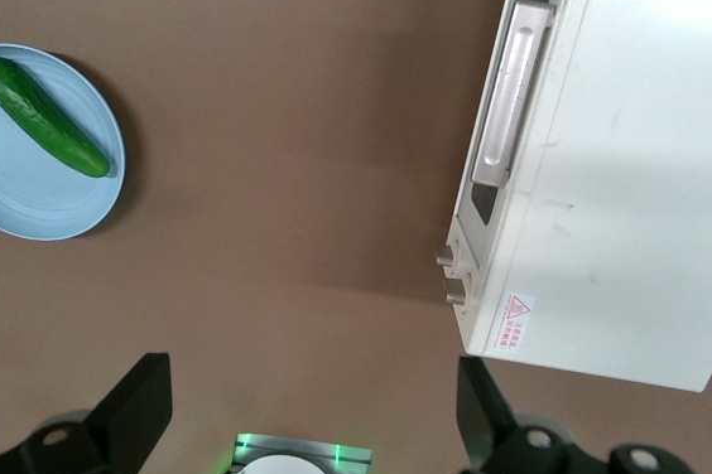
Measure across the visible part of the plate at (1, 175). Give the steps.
Physical span ~ 22.3 cm
Edges: (34, 49), (34, 238)
Apparent span = 238 - 49 = 189 px
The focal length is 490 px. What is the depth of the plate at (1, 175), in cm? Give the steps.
Distance = focal length * physical span / apparent span = 490 * 22.3 / 189 = 57.8 cm
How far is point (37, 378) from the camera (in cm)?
67.4
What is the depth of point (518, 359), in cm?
40.0
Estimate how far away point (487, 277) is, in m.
0.379
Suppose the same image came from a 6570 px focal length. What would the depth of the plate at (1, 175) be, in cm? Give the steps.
Distance = focal length * physical span / apparent span = 6570 * 22.3 / 189 = 775.2 cm
